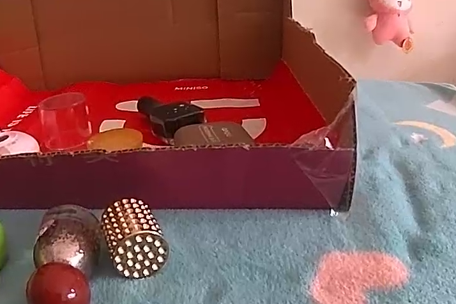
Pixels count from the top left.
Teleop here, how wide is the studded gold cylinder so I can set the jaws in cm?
2.5 cm
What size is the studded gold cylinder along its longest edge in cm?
3.9 cm
